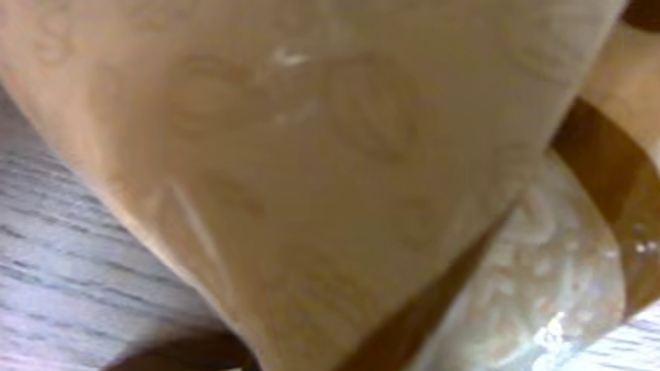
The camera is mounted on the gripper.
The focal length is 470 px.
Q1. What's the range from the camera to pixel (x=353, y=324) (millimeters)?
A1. Approximately 66mm

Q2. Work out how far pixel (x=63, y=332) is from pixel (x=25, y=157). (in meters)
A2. Approximately 0.046m

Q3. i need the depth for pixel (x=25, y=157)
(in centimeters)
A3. Approximately 9.3cm

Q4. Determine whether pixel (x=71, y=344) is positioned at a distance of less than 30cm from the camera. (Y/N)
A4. Y

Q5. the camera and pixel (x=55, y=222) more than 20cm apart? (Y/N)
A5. N

